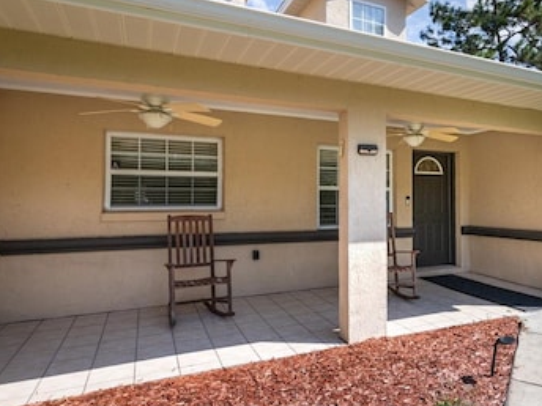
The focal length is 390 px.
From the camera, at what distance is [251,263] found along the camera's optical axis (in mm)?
6617

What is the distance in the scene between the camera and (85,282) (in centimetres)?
601

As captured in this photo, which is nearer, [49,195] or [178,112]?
[178,112]

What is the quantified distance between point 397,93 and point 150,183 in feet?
12.8

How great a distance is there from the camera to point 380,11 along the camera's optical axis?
8.30 m

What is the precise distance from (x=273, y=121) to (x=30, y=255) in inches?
148

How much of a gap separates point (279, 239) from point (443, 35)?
49.4 feet

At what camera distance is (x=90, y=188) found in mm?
6016

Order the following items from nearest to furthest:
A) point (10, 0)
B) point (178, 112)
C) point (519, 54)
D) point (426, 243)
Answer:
point (10, 0)
point (178, 112)
point (426, 243)
point (519, 54)

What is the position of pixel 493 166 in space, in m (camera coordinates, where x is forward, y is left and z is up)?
(6.94, -4.35, 0.72)

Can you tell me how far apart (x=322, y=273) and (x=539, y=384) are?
406 centimetres

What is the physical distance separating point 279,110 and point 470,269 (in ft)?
16.6

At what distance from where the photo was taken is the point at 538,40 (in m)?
14.6

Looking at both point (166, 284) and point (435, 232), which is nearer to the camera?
point (166, 284)

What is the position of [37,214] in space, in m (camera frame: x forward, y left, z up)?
(5.86, 2.93, -0.13)

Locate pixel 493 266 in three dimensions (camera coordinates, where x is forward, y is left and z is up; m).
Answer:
(6.99, -4.33, -1.24)

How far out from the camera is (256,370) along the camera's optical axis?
3.88m

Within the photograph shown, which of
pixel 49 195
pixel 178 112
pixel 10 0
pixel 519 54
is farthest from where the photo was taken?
pixel 519 54

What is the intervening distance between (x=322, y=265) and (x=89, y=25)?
5.02 metres

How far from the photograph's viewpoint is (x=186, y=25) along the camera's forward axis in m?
3.00

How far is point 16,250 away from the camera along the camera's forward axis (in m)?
5.76

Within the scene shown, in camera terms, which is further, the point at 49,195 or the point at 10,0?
the point at 49,195

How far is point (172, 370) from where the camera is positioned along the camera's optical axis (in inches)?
160
